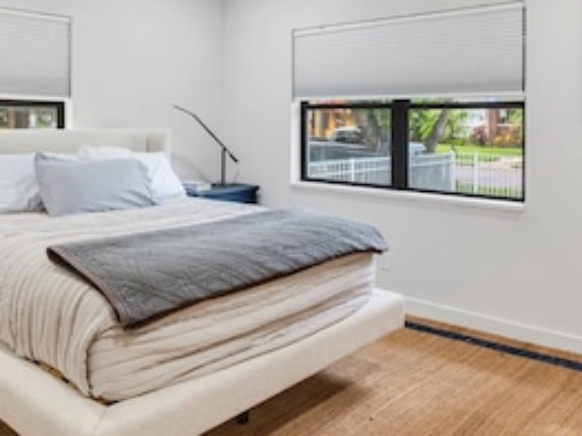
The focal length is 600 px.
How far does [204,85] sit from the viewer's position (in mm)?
4943

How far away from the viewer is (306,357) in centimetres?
253

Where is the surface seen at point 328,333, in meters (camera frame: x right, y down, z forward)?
(0.16, 0.47, 2.67)

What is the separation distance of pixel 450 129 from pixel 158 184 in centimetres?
193

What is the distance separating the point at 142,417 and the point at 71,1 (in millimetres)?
3106

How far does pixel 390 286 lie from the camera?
4217 millimetres

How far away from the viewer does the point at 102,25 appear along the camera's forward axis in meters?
4.18

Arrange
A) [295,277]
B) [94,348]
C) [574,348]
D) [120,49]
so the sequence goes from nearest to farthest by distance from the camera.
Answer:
[94,348] → [295,277] → [574,348] → [120,49]

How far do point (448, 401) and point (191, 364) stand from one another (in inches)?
52.7

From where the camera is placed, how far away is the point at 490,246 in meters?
3.69

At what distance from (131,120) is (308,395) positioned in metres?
2.51

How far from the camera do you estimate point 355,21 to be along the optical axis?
4.13 metres

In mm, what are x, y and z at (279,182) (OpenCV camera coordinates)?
(-87, -305, 4768)

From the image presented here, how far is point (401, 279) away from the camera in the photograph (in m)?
4.16

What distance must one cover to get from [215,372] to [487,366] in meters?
1.69

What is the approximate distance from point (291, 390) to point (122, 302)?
4.41 feet

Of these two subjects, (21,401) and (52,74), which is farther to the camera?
(52,74)

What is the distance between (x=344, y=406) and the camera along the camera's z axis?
2.84m

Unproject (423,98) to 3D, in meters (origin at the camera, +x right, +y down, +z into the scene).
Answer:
(0.89, -0.81, 3.93)

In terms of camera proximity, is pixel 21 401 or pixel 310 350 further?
pixel 310 350

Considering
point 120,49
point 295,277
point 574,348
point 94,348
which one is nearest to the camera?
point 94,348

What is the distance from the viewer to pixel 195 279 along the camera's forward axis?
6.97 feet

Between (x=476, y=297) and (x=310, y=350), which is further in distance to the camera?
(x=476, y=297)
